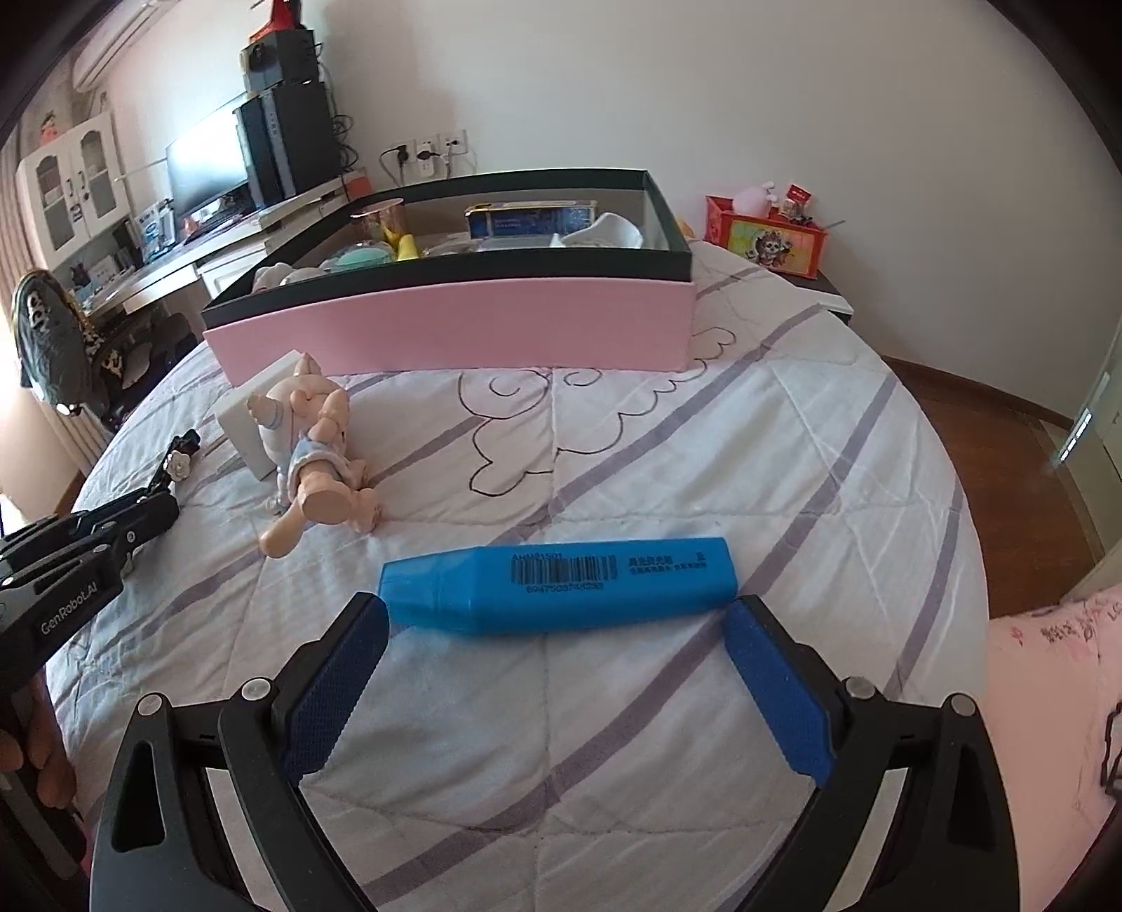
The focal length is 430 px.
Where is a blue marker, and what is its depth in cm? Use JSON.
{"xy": [574, 584], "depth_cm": 11.4}
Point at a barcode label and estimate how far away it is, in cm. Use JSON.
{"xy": [527, 568], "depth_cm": 11.7}
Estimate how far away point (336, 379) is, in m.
0.216
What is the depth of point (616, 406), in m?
0.180
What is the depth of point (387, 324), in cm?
19.2
